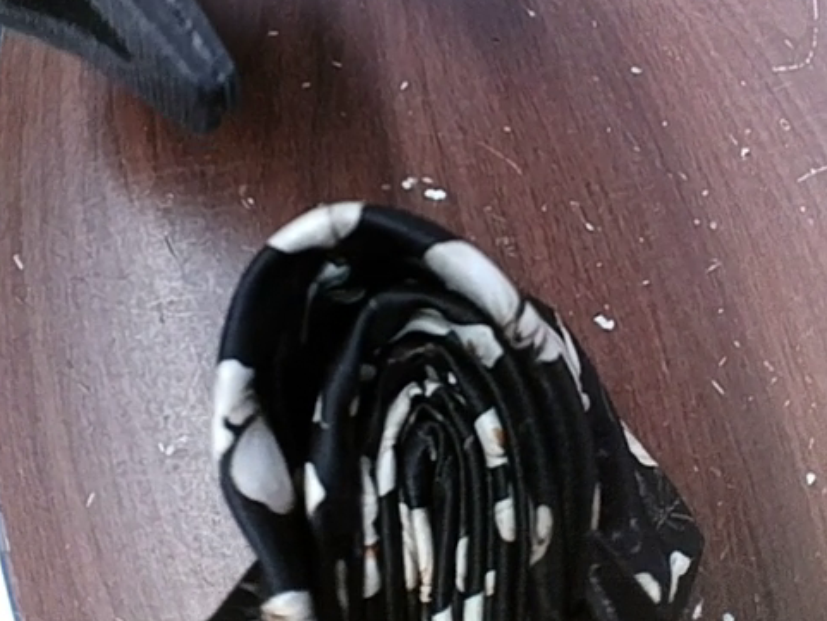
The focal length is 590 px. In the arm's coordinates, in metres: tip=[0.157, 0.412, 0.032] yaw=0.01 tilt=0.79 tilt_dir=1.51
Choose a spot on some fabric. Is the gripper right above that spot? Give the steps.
Fabric: at (435, 477)
Going straight down, the gripper lands at: (434, 539)
Offset right in the image: about 0.000 m
Offset up in the image: about 0.012 m
Image right, in the arm's axes = (cos(yaw), sin(yaw)) = (cos(0.01), sin(0.01)) = (1.000, 0.010)
Image up, in the arm's axes = (-sin(yaw), cos(yaw)) = (-0.010, 1.000)
Move = offset right * image right + offset up * image up = 0.000 * (1.000, 0.010) + 0.012 * (-0.010, 1.000) = (0.000, 0.012) m
New position = tip + move = (0.157, 0.412) + (0.000, 0.012) = (0.157, 0.424) m
Distance to move = sqrt(0.000^2 + 0.012^2) = 0.012 m
Lined up (within 0.02 m)? 0.012 < 0.02, so yes
